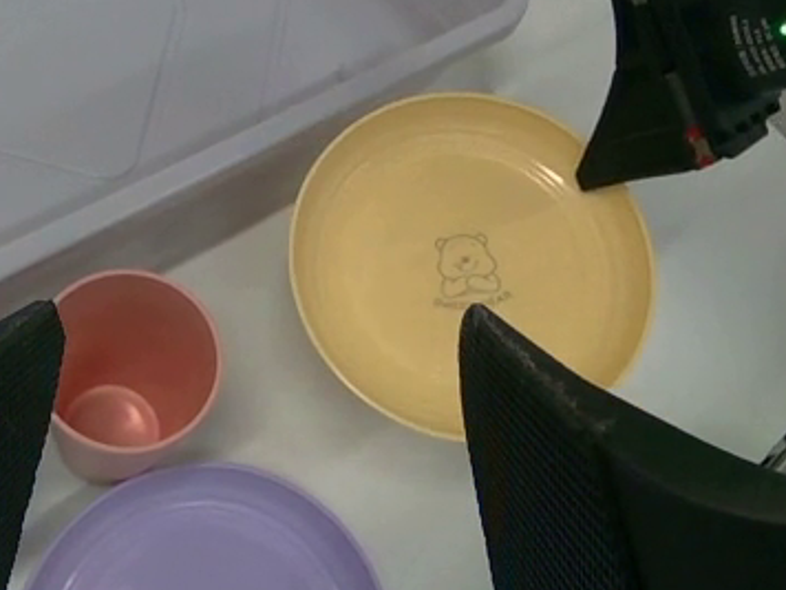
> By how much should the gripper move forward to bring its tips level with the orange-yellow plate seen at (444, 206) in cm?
About 24.1 cm
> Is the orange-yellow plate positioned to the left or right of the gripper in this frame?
Right
